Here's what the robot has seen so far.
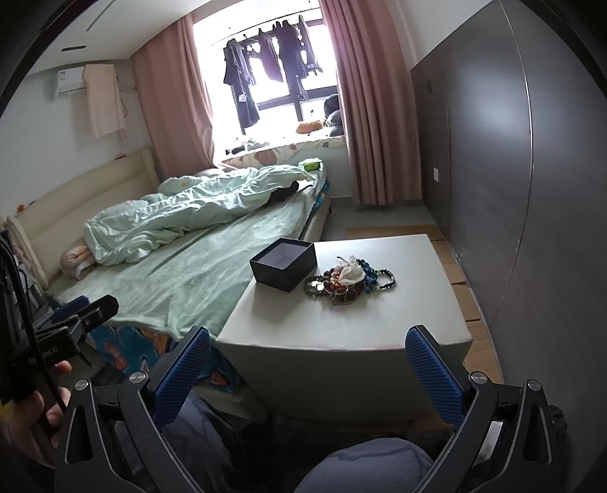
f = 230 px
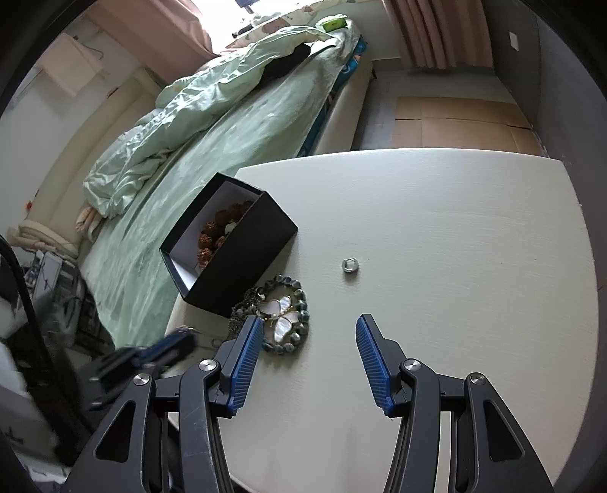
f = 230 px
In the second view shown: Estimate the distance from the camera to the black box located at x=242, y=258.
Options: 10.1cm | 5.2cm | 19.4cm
19.4cm
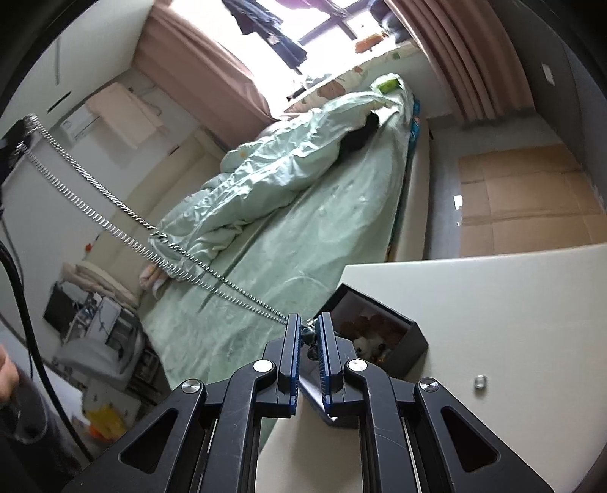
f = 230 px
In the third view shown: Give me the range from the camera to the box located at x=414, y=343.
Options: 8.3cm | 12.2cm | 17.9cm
17.9cm
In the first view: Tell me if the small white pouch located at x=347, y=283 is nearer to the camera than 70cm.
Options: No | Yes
Yes
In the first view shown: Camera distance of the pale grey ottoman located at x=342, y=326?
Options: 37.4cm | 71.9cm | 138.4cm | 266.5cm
37.4cm
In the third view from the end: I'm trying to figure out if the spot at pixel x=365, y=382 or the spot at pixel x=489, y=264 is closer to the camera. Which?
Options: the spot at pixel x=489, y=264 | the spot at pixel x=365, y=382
the spot at pixel x=365, y=382
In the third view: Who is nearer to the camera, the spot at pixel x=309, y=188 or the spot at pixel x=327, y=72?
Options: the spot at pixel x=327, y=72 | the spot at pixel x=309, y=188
the spot at pixel x=309, y=188
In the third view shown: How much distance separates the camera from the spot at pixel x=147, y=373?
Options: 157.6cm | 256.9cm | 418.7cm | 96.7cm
157.6cm
